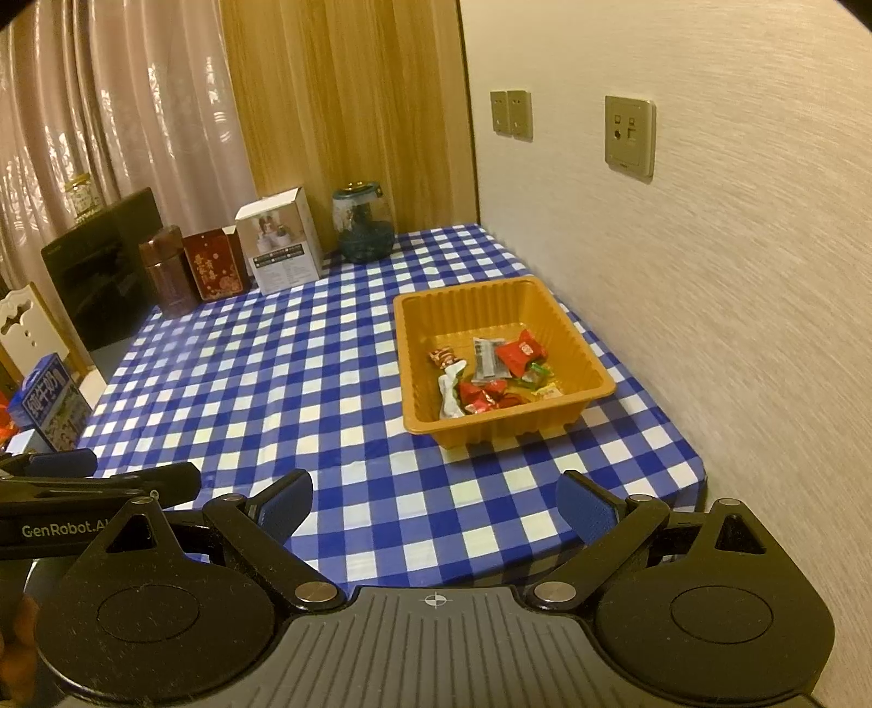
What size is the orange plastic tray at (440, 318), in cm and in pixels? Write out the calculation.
Real size ≈ 21.2 cm
Edge pixels: (399, 375), (587, 345)
Size in the image = √((587 - 399)² + (375 - 345)²) = 190 px
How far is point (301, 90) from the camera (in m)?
0.675
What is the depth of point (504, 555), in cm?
32.8
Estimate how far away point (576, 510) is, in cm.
11.1
